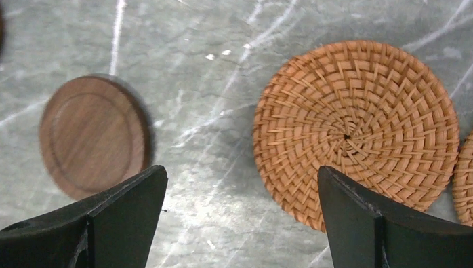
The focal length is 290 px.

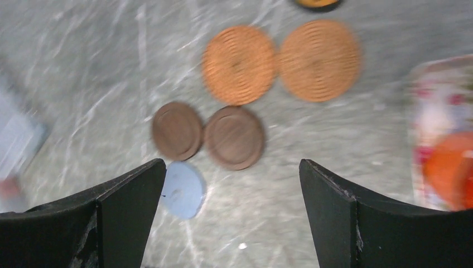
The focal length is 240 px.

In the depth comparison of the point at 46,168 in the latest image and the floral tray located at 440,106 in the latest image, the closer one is the floral tray located at 440,106 in the latest image.
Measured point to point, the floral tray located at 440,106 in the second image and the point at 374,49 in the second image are 9.5 cm apart.
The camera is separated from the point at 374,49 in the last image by 28.3 cm.
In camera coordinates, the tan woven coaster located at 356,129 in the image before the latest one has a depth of 15.5 cm.
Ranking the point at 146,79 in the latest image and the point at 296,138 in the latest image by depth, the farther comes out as the point at 146,79 in the latest image.
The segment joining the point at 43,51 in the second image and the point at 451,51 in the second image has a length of 63.2 cm.
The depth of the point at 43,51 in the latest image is 44.8 cm.
